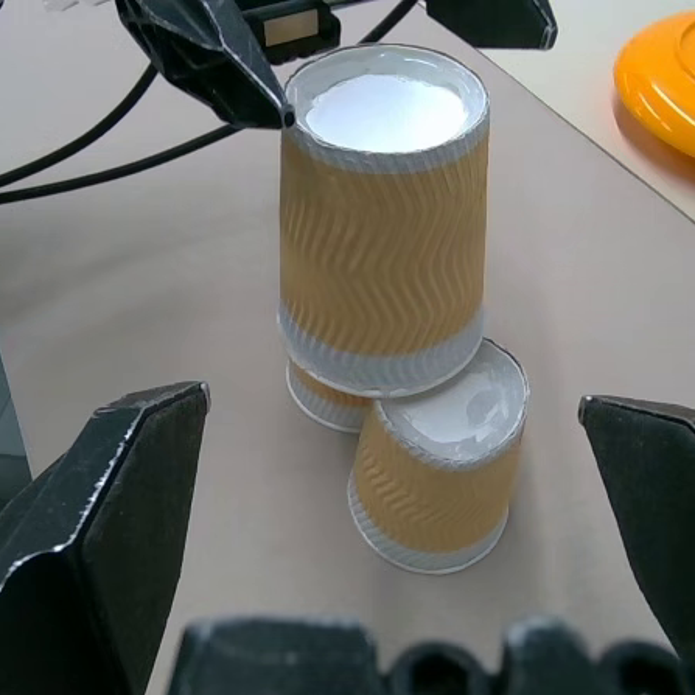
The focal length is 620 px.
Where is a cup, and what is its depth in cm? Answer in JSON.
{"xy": [384, 148], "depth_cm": 14.7}
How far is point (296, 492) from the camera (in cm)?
27.6
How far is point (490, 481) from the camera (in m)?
0.209
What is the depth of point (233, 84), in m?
0.140
